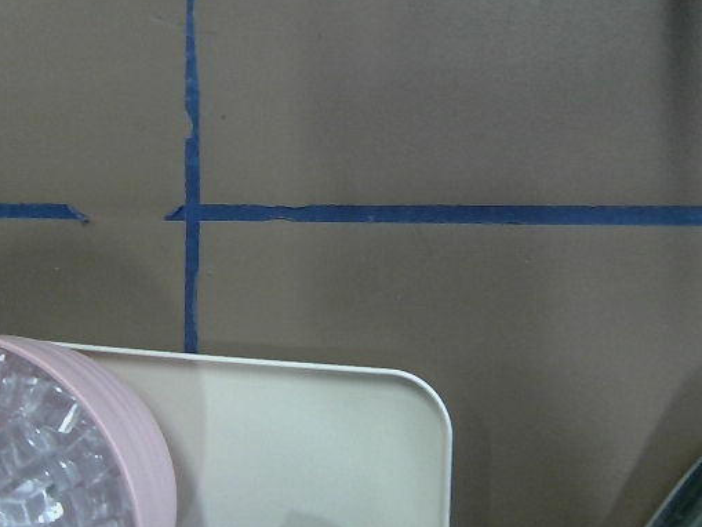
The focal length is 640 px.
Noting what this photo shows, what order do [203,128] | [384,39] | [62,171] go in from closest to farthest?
1. [384,39]
2. [203,128]
3. [62,171]

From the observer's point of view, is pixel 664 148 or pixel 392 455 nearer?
pixel 664 148

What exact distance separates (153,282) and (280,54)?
16.1cm

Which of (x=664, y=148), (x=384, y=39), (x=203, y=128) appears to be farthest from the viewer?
(x=203, y=128)

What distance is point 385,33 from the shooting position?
1.186ft

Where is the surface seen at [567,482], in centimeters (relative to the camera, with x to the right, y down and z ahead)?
(11.7, 11.9, 34.3)

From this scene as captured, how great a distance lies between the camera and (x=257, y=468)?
15.26 inches

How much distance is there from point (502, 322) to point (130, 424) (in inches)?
8.06

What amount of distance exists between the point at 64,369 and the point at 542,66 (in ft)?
0.958

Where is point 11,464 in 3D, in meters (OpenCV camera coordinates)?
(-0.195, 0.115, 0.363)

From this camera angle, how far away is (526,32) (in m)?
0.342

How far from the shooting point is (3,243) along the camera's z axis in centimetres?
43.4

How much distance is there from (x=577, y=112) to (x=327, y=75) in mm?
140

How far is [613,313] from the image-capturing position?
1.099 feet

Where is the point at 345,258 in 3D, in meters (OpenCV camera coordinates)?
(-0.003, -0.003, 0.372)

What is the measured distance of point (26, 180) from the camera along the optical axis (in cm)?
42.7

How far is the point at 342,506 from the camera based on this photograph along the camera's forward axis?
0.374 metres

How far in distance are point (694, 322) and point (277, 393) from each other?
0.232m

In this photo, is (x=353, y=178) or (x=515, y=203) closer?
(x=515, y=203)

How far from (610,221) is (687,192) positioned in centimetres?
3.9

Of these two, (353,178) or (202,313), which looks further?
(202,313)

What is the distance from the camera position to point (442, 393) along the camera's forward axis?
0.360 meters

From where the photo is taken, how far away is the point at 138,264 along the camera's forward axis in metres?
0.407
